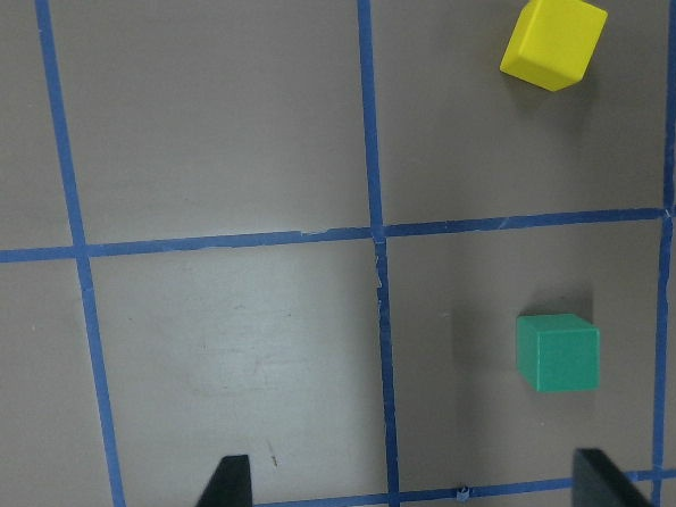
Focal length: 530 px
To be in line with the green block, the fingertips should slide 5.3 inches right.
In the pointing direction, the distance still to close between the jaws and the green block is 9.5 inches.
